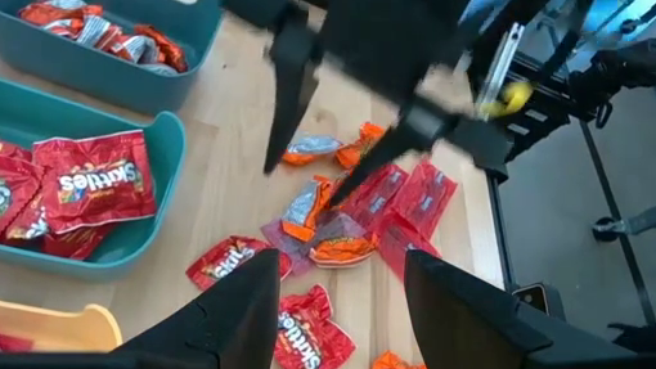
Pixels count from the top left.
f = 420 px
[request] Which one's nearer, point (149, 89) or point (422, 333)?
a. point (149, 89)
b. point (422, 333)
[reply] b.
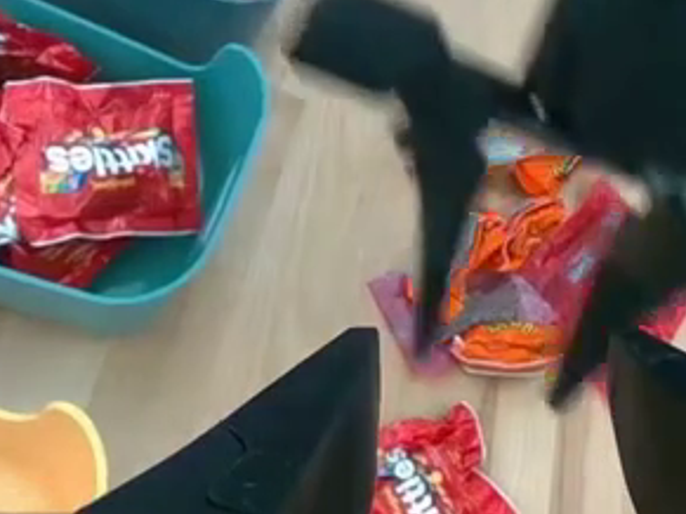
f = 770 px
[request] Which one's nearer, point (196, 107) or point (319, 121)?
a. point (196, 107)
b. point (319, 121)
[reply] a.
